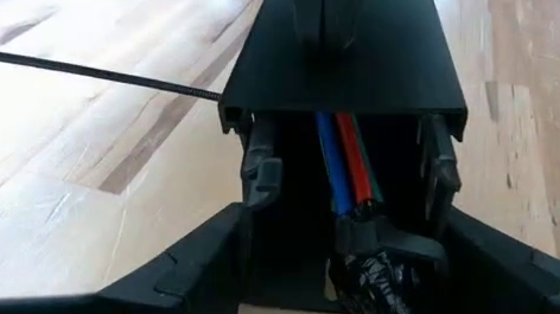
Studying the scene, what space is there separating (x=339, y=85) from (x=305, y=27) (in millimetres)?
20

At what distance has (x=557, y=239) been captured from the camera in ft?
0.34

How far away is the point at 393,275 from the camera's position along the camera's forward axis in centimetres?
8.4

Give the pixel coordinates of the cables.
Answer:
(337, 168)

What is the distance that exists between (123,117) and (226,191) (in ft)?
0.21

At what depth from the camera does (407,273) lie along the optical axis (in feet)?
0.27

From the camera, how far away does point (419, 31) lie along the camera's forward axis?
11.1cm

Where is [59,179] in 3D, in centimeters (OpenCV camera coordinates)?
(-7.9, 0.8, 14.3)

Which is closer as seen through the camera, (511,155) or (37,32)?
(511,155)

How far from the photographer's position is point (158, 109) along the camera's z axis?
0.17 meters

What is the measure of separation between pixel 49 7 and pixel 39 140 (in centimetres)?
14.5

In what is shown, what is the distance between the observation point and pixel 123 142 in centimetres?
15.6

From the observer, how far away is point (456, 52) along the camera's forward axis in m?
0.18

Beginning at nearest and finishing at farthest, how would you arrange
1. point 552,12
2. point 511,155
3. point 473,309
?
point 473,309
point 511,155
point 552,12

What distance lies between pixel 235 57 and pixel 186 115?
4.8cm

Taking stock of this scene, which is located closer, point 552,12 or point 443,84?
point 443,84

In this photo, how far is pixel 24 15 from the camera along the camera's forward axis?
25.1 cm

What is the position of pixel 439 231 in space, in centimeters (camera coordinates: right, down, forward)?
(3.6, 1.7, 8.5)
